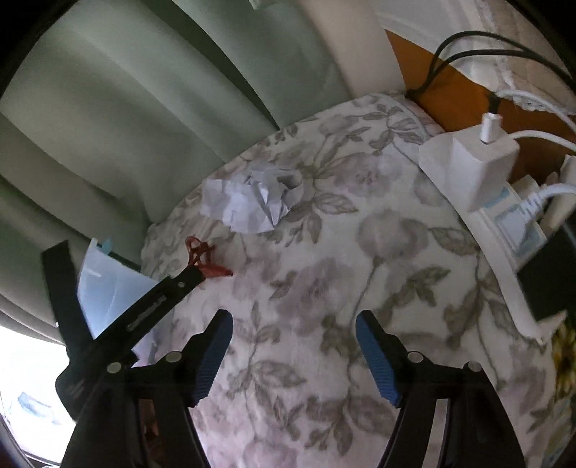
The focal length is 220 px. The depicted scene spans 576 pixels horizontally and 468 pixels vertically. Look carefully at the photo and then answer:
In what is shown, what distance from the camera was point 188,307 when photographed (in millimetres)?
291

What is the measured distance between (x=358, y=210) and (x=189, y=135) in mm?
290

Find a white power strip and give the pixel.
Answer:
(497,230)

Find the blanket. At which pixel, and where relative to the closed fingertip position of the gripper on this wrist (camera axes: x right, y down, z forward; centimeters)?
(324, 288), offset (2.8, -0.5, 5.9)

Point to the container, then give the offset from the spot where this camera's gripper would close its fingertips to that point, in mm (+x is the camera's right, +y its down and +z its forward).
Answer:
[108,284], offset (-246, 7, 92)

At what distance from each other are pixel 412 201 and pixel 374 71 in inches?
8.71

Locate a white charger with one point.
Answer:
(475, 162)

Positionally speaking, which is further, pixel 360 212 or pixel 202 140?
pixel 202 140

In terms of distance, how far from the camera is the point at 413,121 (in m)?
0.200

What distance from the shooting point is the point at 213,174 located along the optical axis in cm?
38.3

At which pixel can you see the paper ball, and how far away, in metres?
(252,202), 0.205 metres

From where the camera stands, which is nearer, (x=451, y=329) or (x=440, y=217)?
(x=451, y=329)

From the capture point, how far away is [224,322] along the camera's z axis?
0.325ft

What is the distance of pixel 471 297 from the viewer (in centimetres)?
11.8

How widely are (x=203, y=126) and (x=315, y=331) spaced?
0.317 metres

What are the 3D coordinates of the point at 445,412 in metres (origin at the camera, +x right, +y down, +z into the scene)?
(0.106, 0.110, 0.094)

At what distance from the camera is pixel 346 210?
0.679 ft

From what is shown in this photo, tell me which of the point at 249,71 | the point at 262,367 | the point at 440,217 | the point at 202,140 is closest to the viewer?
the point at 440,217

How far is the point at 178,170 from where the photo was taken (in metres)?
0.360

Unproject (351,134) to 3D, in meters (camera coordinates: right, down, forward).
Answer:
(0.076, -0.150, 0.246)

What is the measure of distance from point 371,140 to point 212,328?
0.247 metres

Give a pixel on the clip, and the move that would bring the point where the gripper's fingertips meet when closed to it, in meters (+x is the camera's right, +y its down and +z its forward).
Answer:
(202,257), offset (-0.127, -0.029, 0.169)

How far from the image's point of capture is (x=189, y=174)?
14.80 inches
